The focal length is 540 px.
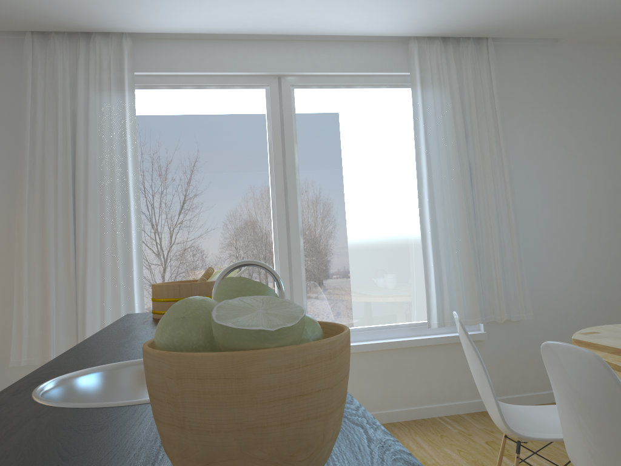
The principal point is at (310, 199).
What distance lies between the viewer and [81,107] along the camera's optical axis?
346 centimetres

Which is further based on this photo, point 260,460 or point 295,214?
point 295,214

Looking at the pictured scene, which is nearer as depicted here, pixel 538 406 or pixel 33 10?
pixel 538 406

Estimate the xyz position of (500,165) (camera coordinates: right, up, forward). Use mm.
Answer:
(1400, 249, 3964)

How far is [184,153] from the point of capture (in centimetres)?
371

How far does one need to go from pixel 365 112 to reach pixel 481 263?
1.37 metres

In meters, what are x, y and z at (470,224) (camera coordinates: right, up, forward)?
(1.14, -0.18, 3.82)

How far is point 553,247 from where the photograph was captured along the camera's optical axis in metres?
4.03

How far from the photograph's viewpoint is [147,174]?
3.65m

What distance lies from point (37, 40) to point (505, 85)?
131 inches

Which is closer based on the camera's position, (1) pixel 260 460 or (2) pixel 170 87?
(1) pixel 260 460

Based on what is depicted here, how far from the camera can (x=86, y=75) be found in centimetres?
352

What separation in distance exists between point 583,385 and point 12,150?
11.2 ft

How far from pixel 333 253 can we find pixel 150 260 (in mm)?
1257

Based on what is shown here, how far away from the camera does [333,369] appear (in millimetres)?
482

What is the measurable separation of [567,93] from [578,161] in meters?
0.54

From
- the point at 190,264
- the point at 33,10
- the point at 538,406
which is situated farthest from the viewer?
the point at 190,264

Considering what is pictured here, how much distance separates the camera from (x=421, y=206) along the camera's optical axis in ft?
12.6

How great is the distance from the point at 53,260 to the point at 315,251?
5.56 feet

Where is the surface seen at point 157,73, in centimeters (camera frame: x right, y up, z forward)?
(-104, 86, 366)

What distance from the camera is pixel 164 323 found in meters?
0.51

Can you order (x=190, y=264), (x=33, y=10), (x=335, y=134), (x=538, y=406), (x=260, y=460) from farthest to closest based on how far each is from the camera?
(x=335, y=134)
(x=190, y=264)
(x=33, y=10)
(x=538, y=406)
(x=260, y=460)

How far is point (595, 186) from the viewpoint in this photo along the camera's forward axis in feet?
13.6
